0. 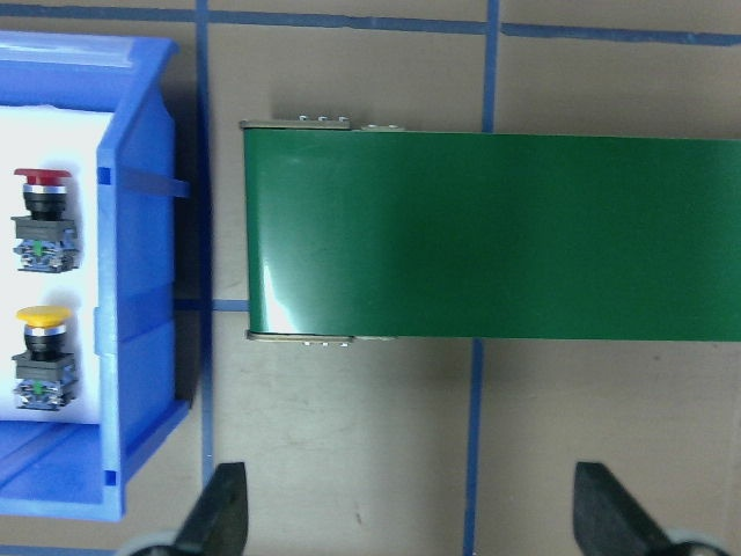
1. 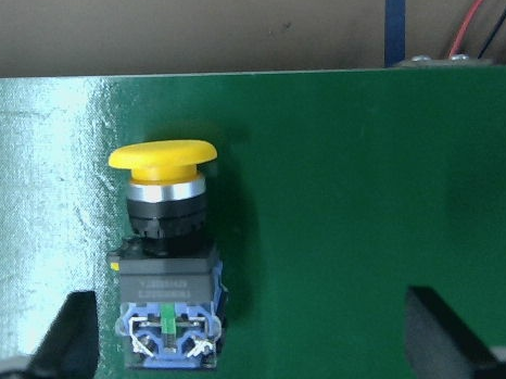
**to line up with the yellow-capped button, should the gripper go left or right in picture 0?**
left

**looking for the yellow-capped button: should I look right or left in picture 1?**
left

